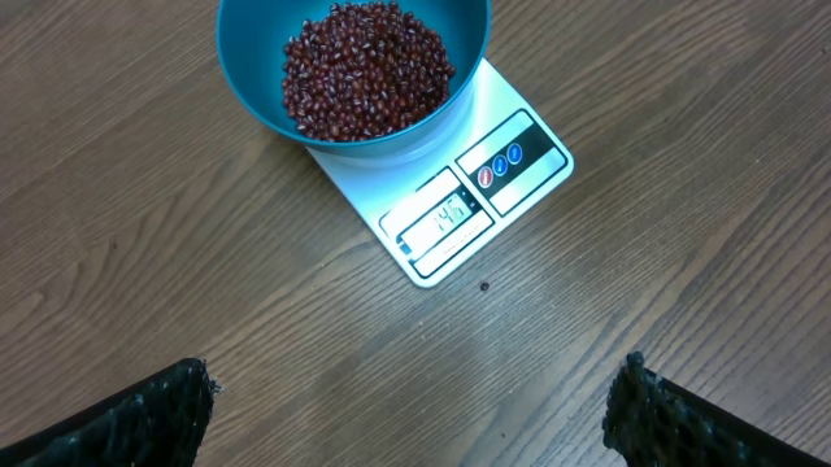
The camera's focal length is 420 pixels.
* **lateral correction for the display at x=442, y=213:** right
* **the white scale at x=527, y=164 horizontal side vs hand:** right
* **the display at x=442, y=213 ahead of fingertips along the gripper's axis:** 214 mm
